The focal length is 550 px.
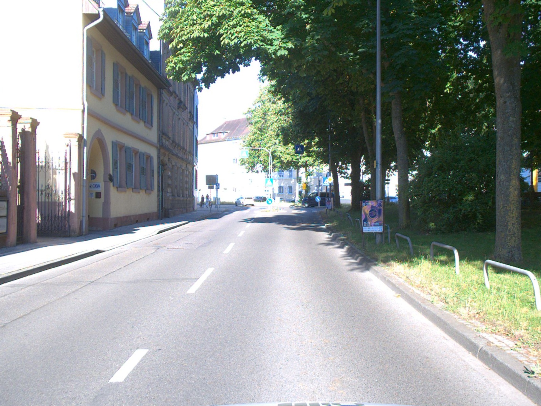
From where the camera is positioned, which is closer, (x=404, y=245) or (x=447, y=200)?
(x=404, y=245)

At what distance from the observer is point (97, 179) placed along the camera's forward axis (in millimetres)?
23806

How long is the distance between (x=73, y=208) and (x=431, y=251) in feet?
42.3

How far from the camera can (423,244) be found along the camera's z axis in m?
14.1

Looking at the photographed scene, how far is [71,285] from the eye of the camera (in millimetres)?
9625

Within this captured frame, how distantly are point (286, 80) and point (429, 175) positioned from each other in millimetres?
12214

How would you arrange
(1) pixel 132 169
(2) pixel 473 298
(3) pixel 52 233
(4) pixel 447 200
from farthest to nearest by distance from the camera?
(1) pixel 132 169 > (3) pixel 52 233 > (4) pixel 447 200 > (2) pixel 473 298

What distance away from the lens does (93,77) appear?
2203 cm

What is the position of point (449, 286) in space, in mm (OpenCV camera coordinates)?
(2623, 1168, 7893)

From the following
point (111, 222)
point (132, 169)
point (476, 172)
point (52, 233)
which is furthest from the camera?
point (132, 169)

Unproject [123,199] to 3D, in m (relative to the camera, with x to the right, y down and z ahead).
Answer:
(-6.90, -0.17, 26.05)

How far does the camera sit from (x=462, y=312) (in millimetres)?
6582

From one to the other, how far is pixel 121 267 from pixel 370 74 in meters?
11.7

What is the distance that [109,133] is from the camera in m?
23.9

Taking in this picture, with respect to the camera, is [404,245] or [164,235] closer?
[404,245]

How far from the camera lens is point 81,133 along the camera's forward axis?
1989cm

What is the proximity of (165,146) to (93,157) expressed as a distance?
10.8m

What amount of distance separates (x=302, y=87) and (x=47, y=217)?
15954 mm

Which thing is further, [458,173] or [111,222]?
[111,222]

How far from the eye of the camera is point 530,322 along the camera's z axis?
5697 mm

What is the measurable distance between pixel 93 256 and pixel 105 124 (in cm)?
1014

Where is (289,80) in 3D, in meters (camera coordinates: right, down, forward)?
(0.96, -5.74, 26.85)

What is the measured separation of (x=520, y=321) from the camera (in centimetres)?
579
